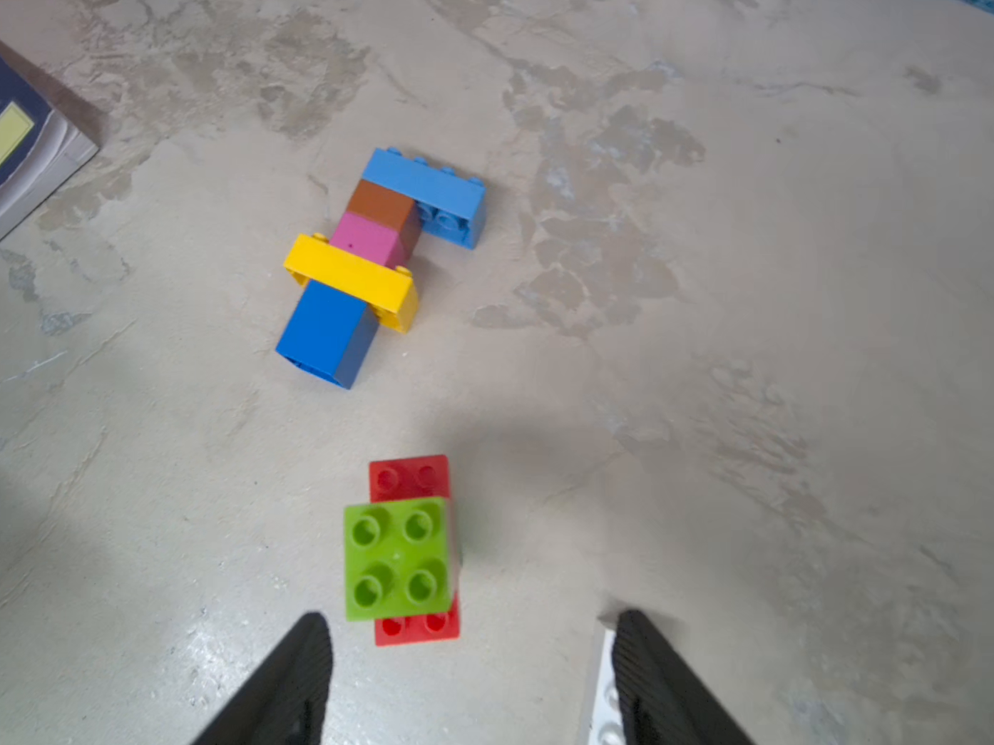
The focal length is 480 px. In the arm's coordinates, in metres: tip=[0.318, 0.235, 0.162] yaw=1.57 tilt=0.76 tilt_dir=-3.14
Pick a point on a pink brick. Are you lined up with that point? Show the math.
Pink brick: at (363, 238)
Where the gripper would land if lowered straight down: (475, 577)
Gap right in the image ≈ -0.059 m
Gap up in the image ≈ 0.155 m
Image right, in the arm's axes = (cos(yaw), sin(yaw)) = (cos(1.57), sin(1.57)) = (0.001, 1.000)
Image up, in the arm's axes = (-sin(yaw), cos(yaw)) = (-1.000, 0.001)
Move = gap right · image right + gap up · image up = -0.059 · (0.001, 1.000) + 0.155 · (-1.000, 0.001) = (-0.155, -0.059) m
New position = tip + move = (0.318, 0.235) + (-0.155, -0.059) = (0.163, 0.176) m
Length of the move = √((-0.155)² + (-0.059)²) = 0.166 m
Lined up (within 0.02 m)? 0.166 ≥ 0.02, so no
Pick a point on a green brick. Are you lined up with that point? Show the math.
Green brick: at (401, 535)
Where the gripper would land if lowered straight down: (475, 577)
Gap right in the image ≈ -0.024 m
Gap up in the image ≈ 0.019 m
Image right, in the arm's axes = (cos(yaw), sin(yaw)) = (cos(1.57), sin(1.57)) = (0.001, 1.000)
Image up, in the arm's axes = (-sin(yaw), cos(yaw)) = (-1.000, 0.001)
Move = gap right · image right + gap up · image up = -0.024 · (0.001, 1.000) + 0.019 · (-1.000, 0.001) = (-0.019, -0.024) m
New position = tip + move = (0.318, 0.235) + (-0.019, -0.024) = (0.299, 0.211) m
Length of the move = √((-0.019)² + (-0.024)²) = 0.031 m
Lined up (within 0.02 m)? 0.031 ≥ 0.02, so no
